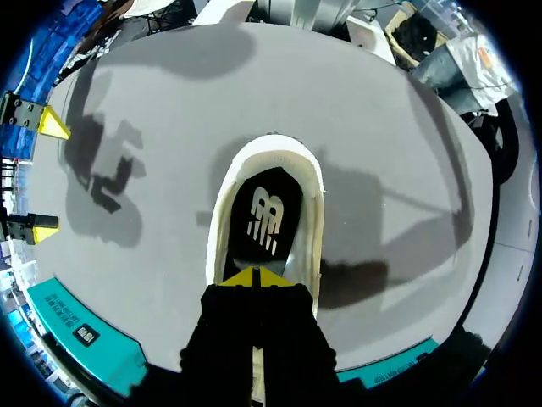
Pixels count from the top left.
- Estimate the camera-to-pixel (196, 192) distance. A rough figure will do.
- 20 centimetres
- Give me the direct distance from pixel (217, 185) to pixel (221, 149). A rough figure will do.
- 4 centimetres
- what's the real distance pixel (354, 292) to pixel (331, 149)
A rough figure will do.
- 20 centimetres
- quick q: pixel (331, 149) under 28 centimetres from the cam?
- yes
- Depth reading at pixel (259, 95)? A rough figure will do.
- 19 centimetres
